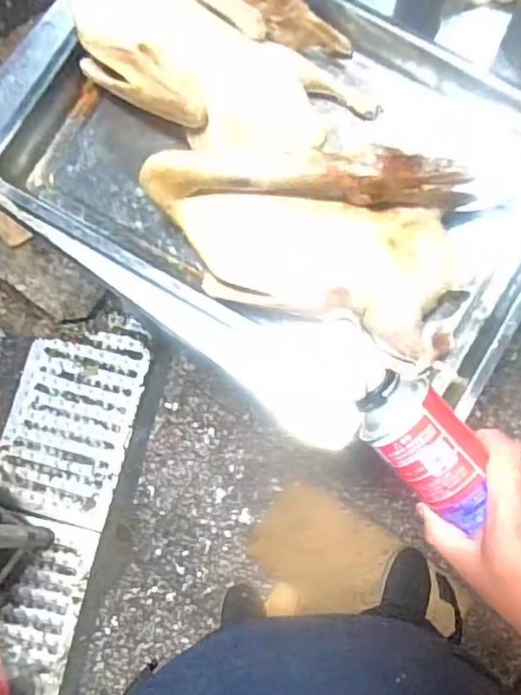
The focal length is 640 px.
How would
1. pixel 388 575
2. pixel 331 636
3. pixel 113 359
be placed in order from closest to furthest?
pixel 331 636 → pixel 388 575 → pixel 113 359

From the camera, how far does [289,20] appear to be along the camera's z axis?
0.794 m

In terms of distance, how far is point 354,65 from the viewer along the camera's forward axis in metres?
0.819

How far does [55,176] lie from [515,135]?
1.745 feet

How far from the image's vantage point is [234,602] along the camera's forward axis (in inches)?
53.76

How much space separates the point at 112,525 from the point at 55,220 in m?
0.877

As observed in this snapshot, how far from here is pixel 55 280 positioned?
1.598m

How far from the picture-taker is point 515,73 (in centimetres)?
84.1

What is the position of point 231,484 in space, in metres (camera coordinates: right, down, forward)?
(-0.067, 0.319, 1.449)

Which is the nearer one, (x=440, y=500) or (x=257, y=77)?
(x=440, y=500)

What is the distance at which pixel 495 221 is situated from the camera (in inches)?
30.97

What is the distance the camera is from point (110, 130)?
831 mm

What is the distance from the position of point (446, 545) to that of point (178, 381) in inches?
42.59

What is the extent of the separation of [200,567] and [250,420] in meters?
0.353

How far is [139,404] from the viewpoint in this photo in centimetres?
151.8

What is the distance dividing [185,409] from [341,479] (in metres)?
0.396

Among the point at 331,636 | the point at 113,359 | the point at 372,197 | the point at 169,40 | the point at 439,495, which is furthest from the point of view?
the point at 113,359

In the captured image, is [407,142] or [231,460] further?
[231,460]

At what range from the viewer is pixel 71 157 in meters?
0.815

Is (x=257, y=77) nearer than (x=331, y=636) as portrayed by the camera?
No

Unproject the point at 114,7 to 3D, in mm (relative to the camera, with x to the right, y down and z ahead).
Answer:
(-153, -349, 771)

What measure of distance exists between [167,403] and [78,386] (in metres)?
0.219

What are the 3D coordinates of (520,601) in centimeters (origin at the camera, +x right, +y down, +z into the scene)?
(19.1, 18.6, 44.0)
